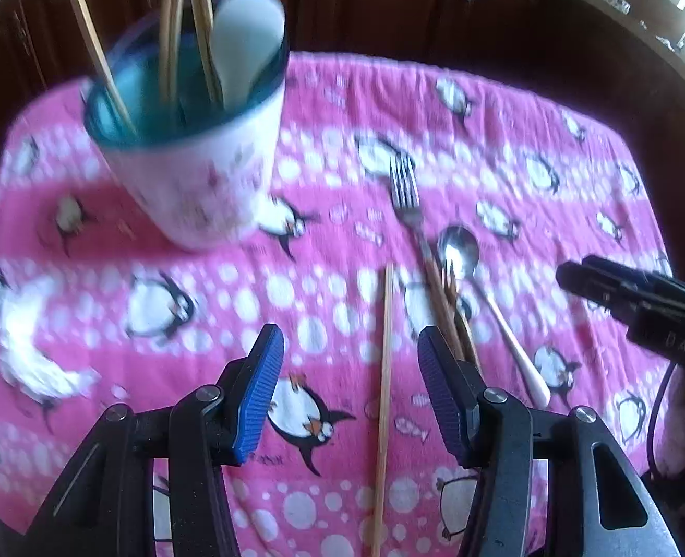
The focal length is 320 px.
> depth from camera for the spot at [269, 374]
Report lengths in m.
0.107 meters
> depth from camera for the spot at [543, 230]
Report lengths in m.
0.273 meters
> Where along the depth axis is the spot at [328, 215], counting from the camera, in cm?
24.2 centimeters
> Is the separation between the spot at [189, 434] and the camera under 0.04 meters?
no
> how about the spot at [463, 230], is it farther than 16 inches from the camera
no
